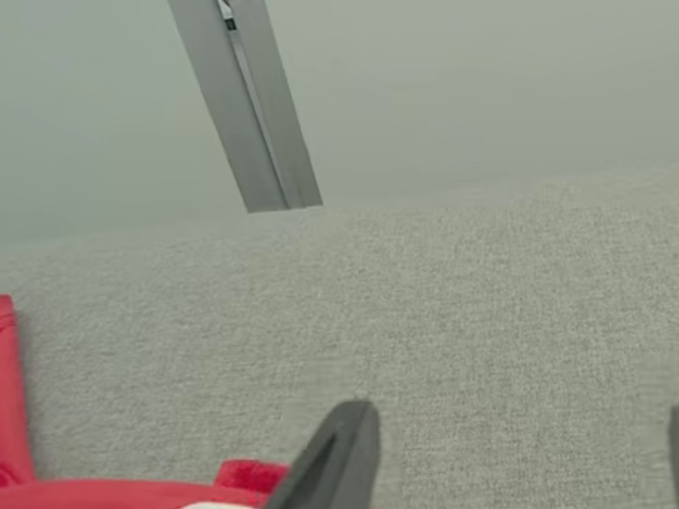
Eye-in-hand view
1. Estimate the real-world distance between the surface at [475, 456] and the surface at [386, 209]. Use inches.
8.3
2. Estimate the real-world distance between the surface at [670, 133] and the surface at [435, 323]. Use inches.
19.1
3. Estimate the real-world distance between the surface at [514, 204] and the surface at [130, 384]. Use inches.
7.8
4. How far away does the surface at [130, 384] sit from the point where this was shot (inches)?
11.4
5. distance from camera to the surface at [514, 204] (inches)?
14.6
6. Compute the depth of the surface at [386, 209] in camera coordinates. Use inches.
16.1
